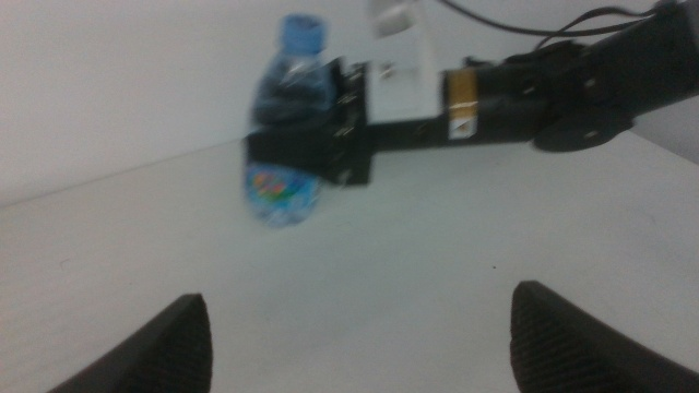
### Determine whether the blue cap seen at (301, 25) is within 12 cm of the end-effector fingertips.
No.

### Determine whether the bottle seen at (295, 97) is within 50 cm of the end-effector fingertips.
Yes.

